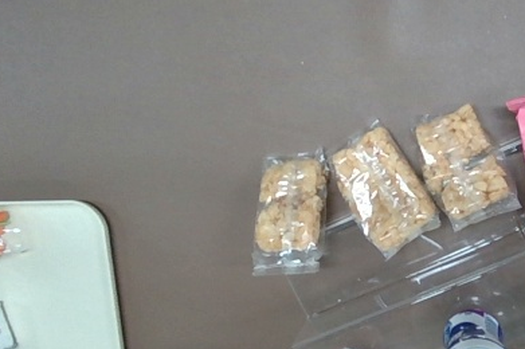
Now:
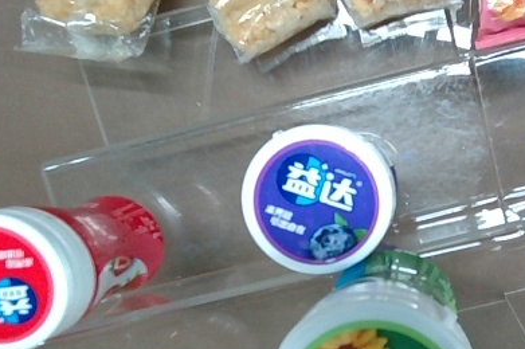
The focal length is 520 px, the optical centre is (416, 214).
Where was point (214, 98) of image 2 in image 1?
[361, 266]
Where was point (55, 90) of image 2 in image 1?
[259, 276]
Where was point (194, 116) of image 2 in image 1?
[350, 278]
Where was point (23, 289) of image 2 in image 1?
out of view
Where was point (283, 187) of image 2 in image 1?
out of view
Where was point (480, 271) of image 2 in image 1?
out of view
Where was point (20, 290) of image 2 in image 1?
out of view
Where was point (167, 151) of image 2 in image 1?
[336, 303]
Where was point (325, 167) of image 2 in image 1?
out of view
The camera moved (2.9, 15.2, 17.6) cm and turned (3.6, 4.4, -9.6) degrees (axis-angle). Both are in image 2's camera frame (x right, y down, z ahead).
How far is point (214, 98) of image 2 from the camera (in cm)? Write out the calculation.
Match in image 1: (361, 266)
Lens distortion: small
Corrected for the turn = (361, 266) rotated by (-3.6, -4.4, 9.6) degrees = (309, 286)
Parallax in y = 286 − 98 = 188 px
Pixels from centre = 286 − 214 = 72 px
Depth = (focal length × move down − pixels from centre × move ahead) / parallax = (520 × 15.2 − 72 × 17.6) / 188 = (7904 − 1267.2) / 188 = 6636.8 / 188 = 35.3 cm
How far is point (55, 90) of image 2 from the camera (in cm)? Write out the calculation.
Match in image 1: (259, 276)
Lens distortion: small
Corrected for the turn = (259, 276) rotated by (-3.6, -4.4, 9.6) degrees = (202, 280)
Parallax in y = 280 − 90 = 190 px
Pixels from centre = 280 − 214 = 66 px
Depth = (focal length × move down − pixels from centre × move ahead) / parallax = (520 × 15.2 − 66 × 17.6) / 190 = (7904 − 1161.6) / 190 = 6742.4 / 190 = 35.5 cm
